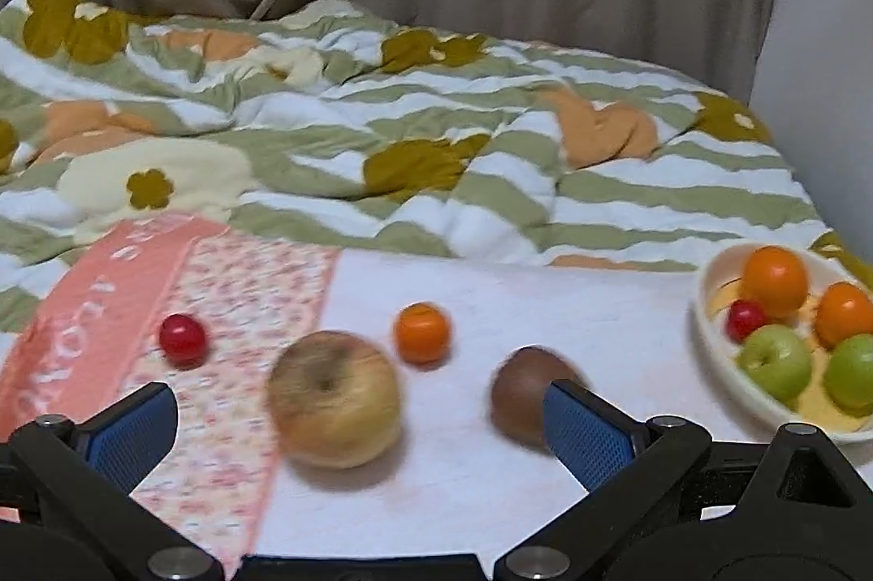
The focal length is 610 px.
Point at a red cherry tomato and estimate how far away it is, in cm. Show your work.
Position in the image: (182, 336)
Opposite edges: (183, 314), (183, 366)
Size in pixels = 366 − 314 = 52 px
Actual size ≈ 3.2 cm
Depth = focal length × actual size / size in pixels = 610 × 3.2 / 52 = 37.5 cm
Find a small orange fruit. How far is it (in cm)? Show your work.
Position in the image: (421, 332)
Opposite edges: (422, 303), (422, 364)
Size in pixels = 364 − 303 = 61 px
Actual size ≈ 3.8 cm
Depth = focal length × actual size / size in pixels = 610 × 3.8 / 61 = 38.0 cm
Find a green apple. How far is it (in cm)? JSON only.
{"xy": [773, 358], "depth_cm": 30.7}
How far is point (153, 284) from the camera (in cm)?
42.1
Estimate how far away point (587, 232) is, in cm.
78.7
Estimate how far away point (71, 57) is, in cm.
100.2
